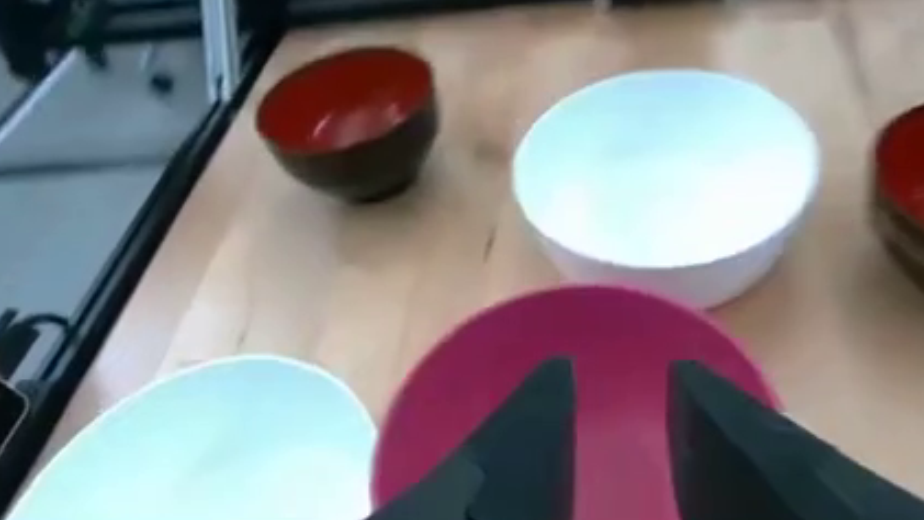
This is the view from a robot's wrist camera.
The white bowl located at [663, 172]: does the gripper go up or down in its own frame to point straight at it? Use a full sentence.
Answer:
To aim directly at the white bowl located at [663, 172], the end effector must shift, in its own frame, down.
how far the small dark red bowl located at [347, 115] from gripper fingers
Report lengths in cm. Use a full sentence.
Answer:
The straight-line distance between the gripper tips and the small dark red bowl located at [347, 115] is 42.2 centimeters.
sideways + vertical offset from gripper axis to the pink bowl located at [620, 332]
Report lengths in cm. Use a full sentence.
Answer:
The sideways and vertical offset from the gripper's axis to the pink bowl located at [620, 332] is 1.6 centimeters to the right and 7.4 centimeters down.
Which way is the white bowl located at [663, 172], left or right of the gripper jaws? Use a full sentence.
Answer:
With respect to the fingers, the white bowl located at [663, 172] is located on the right.
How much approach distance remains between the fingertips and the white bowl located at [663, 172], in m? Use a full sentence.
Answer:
Counting only the direction the gripper points, the white bowl located at [663, 172] is ahead of the jaw tips by 0.350 meters.
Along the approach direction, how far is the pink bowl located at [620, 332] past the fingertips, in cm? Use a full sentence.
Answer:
The fingertips would draw level with the pink bowl located at [620, 332] after a forward move of 18.6 centimeters.
